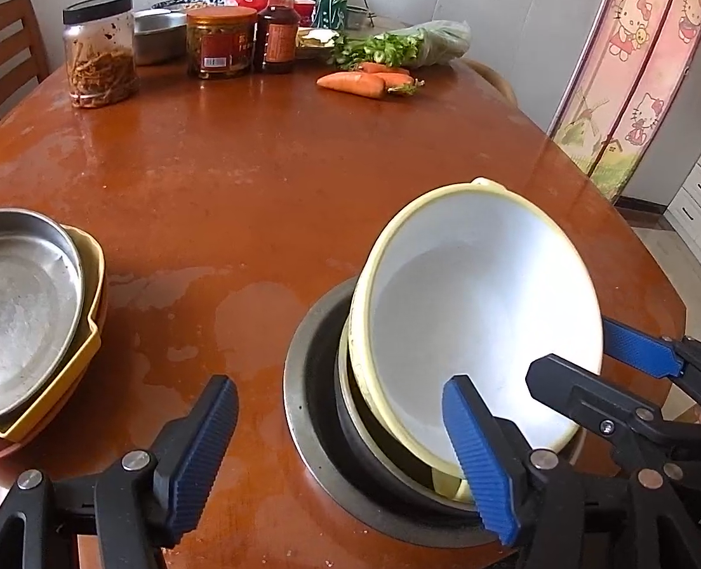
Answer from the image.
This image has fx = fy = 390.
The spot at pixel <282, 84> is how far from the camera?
About 18.7 in
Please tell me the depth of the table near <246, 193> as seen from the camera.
About 11.9 in
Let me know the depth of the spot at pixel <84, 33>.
About 11.8 in
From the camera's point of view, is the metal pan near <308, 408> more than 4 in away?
Yes
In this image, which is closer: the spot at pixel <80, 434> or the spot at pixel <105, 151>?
The spot at pixel <80, 434>
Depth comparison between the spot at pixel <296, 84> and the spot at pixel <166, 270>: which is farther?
The spot at pixel <296, 84>
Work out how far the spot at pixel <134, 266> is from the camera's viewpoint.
About 9.2 in
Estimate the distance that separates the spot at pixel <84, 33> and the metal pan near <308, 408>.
About 18.5 in
